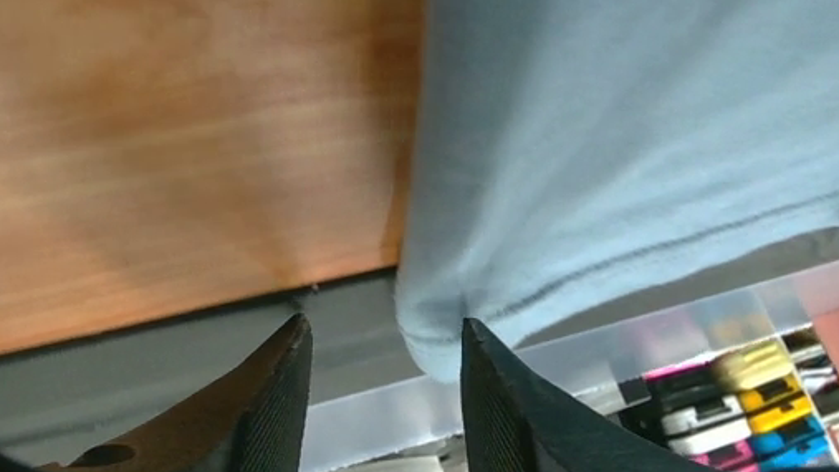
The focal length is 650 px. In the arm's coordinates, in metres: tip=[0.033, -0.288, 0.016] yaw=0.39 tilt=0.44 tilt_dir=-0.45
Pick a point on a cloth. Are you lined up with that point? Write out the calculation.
Cloth: at (666, 90)
Going straight down, the gripper lands at: (372, 292)
Error right in the image ≈ 0.044 m
Error up in the image ≈ 0.067 m
Image right, in the arm's axes = (cos(yaw), sin(yaw)) = (cos(0.39), sin(0.39)) = (0.925, 0.380)
Image up, in the arm's axes = (-sin(yaw), cos(yaw)) = (-0.380, 0.925)
Move = error right × image right + error up × image up = 0.044 × (0.925, 0.380) + 0.067 × (-0.380, 0.925) = (0.015, 0.079) m
New position = tip + move = (0.033, -0.288) + (0.015, 0.079) = (0.048, -0.209) m
Distance to move = √(0.015² + 0.079²) = 0.080 m
Lined up (within 0.02 m)? 0.080 ≥ 0.02, so no
